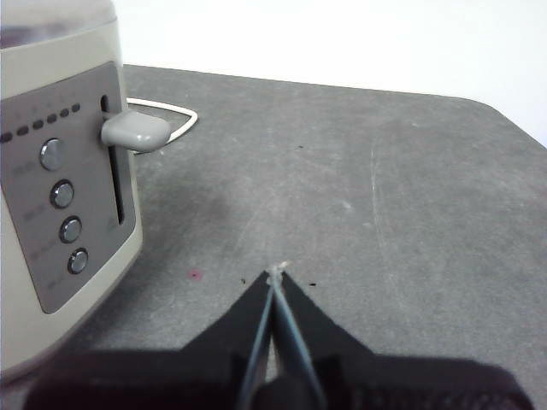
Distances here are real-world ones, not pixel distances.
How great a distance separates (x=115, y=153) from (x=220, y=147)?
0.257 metres

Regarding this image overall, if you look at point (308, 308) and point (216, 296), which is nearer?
point (308, 308)

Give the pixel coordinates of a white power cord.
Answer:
[190,122]

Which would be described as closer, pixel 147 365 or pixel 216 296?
pixel 147 365

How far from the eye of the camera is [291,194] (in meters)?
0.395

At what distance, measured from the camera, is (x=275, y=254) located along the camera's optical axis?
0.317 meters

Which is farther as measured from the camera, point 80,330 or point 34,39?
point 80,330

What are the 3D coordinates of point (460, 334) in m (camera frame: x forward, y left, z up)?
(0.267, -0.124, -0.090)

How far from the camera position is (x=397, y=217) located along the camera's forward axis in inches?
14.89

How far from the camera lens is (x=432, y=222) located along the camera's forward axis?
1.237 feet

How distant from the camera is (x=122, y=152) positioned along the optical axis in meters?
0.219

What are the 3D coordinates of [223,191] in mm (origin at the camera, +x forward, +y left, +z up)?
(387, 57, 12)

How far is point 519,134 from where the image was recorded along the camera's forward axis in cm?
60.4

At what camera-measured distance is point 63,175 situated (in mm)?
179

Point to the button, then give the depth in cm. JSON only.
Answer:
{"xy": [52, 155], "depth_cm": 17.0}

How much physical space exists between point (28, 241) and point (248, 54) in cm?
60.4

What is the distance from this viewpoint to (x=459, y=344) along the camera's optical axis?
260 mm

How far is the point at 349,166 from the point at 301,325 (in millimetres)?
382

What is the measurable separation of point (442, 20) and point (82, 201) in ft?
2.221
